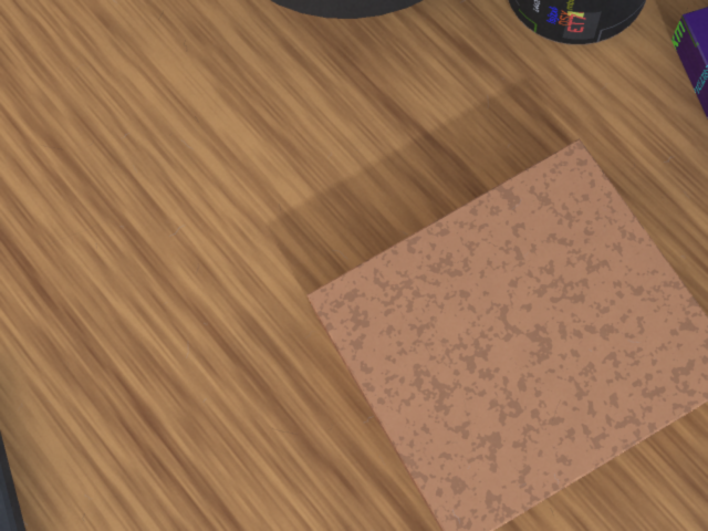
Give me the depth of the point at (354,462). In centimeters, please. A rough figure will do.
Roughly 46 cm.
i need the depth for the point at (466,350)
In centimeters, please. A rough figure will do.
Roughly 43 cm.
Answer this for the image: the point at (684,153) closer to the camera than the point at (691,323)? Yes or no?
No.
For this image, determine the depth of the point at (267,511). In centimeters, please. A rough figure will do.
Roughly 45 cm.
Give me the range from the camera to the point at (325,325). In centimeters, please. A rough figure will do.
Roughly 44 cm.
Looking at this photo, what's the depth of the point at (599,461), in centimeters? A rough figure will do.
Roughly 41 cm.
